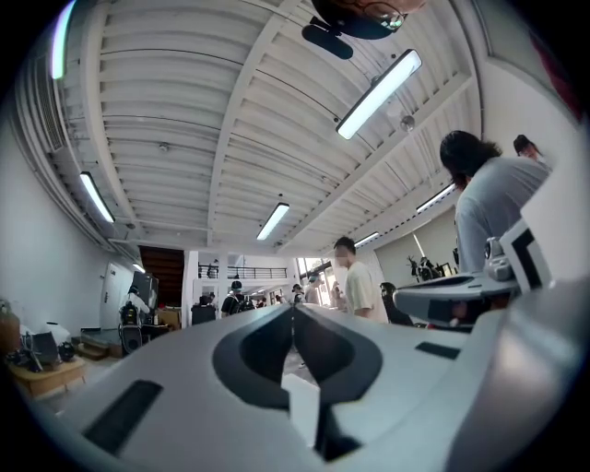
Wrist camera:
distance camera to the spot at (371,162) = 1.74 m
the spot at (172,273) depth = 3.16 m
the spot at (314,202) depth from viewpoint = 2.59 m
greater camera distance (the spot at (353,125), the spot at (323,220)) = The spot at (323,220)
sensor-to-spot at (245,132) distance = 1.28 m
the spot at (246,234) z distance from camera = 3.24 m
